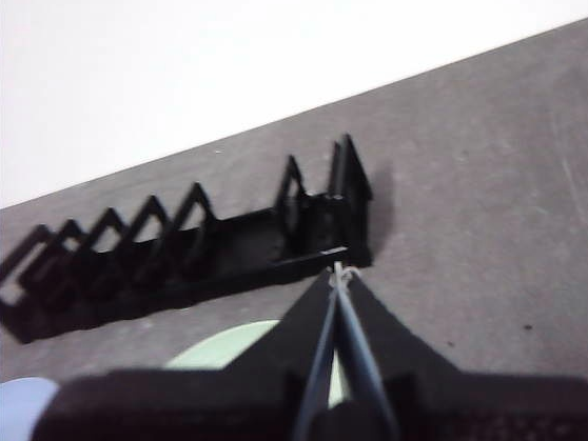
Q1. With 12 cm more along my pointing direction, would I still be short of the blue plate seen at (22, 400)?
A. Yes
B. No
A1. A

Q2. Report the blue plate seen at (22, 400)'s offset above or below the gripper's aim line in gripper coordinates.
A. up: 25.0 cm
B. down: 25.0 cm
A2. B

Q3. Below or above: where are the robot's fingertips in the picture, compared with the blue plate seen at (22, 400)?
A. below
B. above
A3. B

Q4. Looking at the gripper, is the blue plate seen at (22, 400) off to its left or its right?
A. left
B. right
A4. A

